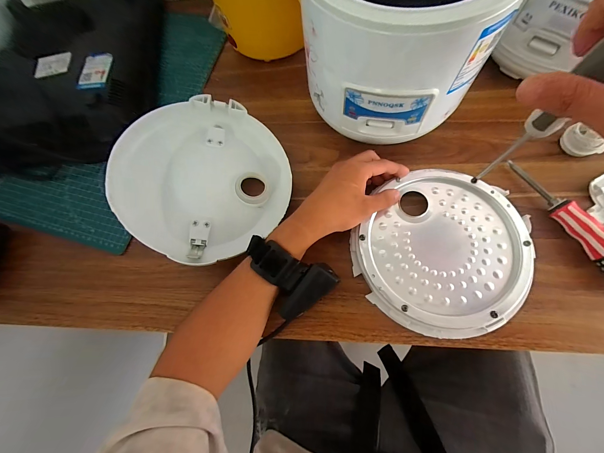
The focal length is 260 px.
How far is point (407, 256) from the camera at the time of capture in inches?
12.01

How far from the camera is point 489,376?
39.5 cm

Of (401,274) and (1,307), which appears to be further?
(1,307)

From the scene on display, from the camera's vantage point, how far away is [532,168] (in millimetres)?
342

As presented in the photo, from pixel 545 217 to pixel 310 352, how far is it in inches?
14.80

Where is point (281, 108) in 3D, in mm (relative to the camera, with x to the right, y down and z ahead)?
(-31, -176, 393)

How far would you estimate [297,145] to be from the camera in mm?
372

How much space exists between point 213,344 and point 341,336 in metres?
0.138

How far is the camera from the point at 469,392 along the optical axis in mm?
400

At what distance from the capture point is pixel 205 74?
439mm

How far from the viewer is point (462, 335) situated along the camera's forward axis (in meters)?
0.281

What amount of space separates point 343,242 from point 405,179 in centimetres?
11.0

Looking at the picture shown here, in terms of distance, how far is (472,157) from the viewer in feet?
1.141

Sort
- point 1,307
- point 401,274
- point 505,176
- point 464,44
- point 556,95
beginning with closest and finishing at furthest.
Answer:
point 556,95 < point 464,44 < point 401,274 < point 505,176 < point 1,307

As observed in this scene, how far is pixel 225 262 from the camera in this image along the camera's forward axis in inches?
12.83

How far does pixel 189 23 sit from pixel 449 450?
2.574 ft

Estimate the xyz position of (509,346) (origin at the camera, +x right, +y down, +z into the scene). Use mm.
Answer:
(219, 127, 279)

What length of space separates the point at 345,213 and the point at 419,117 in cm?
13.6

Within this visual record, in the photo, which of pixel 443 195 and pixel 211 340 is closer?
pixel 211 340

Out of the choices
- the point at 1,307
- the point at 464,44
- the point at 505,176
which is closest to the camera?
the point at 464,44

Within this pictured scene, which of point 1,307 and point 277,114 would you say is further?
point 1,307

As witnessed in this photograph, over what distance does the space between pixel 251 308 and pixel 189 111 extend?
26.2 cm

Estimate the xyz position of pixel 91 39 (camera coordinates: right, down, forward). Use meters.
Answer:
(-0.328, -0.292, 0.410)
